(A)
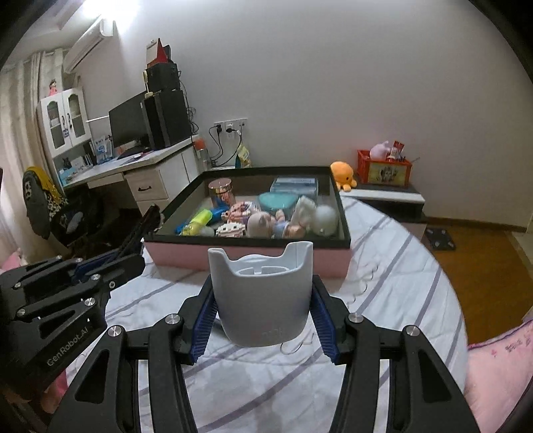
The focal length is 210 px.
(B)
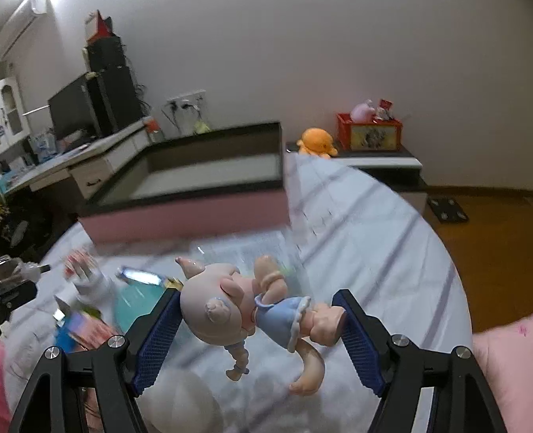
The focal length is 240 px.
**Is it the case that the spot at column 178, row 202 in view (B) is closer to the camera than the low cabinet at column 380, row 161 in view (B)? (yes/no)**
yes

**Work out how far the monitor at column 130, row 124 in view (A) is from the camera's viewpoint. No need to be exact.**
Approximately 119cm.

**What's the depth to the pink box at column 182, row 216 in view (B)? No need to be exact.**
Looks like 24cm.

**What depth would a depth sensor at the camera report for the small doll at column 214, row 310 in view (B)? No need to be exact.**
Maybe 8cm.

